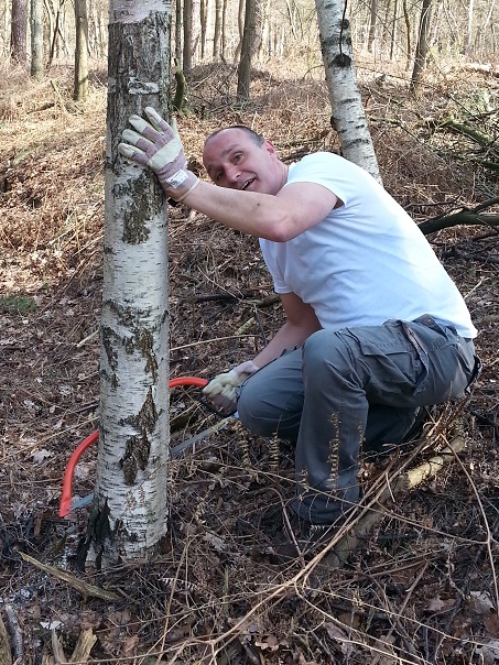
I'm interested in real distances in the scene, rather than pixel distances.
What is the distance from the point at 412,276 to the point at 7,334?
319cm

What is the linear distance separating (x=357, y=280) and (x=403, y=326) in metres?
0.24

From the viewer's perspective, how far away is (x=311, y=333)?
309 centimetres

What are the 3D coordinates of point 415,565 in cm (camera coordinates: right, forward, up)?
(56, 255, -78)

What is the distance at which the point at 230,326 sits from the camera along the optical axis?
438cm

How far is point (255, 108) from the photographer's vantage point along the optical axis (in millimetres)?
8098

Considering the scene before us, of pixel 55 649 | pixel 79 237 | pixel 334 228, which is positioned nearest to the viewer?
pixel 55 649

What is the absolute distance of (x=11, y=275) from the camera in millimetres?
5934

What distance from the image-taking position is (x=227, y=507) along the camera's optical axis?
2.90 meters

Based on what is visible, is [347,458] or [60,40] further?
[60,40]

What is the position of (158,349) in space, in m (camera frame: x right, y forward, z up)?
(-0.31, 2.37, -0.05)

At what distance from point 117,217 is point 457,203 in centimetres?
345

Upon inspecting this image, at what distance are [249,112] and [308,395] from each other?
586cm

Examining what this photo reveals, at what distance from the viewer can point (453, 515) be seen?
8.97 feet

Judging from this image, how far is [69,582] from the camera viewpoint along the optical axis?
2466 millimetres

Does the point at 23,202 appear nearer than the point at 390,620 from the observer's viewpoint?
No

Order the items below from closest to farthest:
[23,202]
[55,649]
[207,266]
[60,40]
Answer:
[55,649]
[207,266]
[23,202]
[60,40]

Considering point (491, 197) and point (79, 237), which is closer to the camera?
point (491, 197)

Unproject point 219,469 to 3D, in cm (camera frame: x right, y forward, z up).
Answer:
(-13, 313, -58)

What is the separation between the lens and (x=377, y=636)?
235 centimetres

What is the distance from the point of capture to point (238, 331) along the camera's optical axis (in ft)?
13.9

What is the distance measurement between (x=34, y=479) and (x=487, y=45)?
68.8 feet

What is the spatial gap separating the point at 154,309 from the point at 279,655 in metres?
1.11
